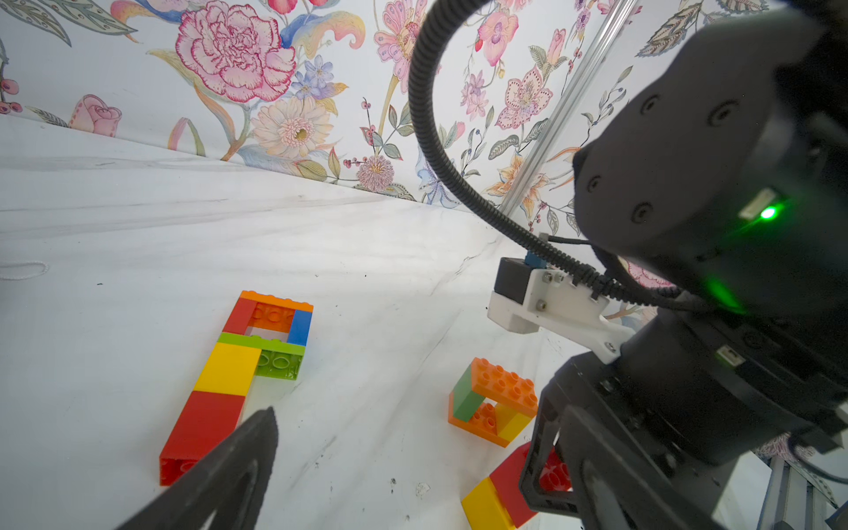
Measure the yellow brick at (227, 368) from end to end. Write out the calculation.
True size: about 3.4 cm
Opposite edges: (224, 393), (231, 344)
Size in pixels = sqrt((231 - 224)^2 + (393 - 344)^2) = 49 px
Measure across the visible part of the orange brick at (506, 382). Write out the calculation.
True size: about 3.1 cm
Opposite edges: (497, 402), (511, 372)
Size in pixels = sqrt((511 - 497)^2 + (402 - 372)^2) = 33 px
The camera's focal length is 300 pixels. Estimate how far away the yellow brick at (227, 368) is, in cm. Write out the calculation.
Depth = focal length * true size / size in pixels = 300 * 3.4 / 49 = 20.8 cm
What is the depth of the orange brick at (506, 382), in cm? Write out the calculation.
Depth = focal length * true size / size in pixels = 300 * 3.1 / 33 = 28.2 cm
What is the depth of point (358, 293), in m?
0.38
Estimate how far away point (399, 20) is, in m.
0.54
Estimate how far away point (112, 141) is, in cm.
41.5
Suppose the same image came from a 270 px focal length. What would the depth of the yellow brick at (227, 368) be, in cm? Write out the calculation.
Depth = focal length * true size / size in pixels = 270 * 3.4 / 49 = 18.7 cm
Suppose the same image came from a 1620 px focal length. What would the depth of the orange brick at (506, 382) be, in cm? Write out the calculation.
Depth = focal length * true size / size in pixels = 1620 * 3.1 / 33 = 152.2 cm
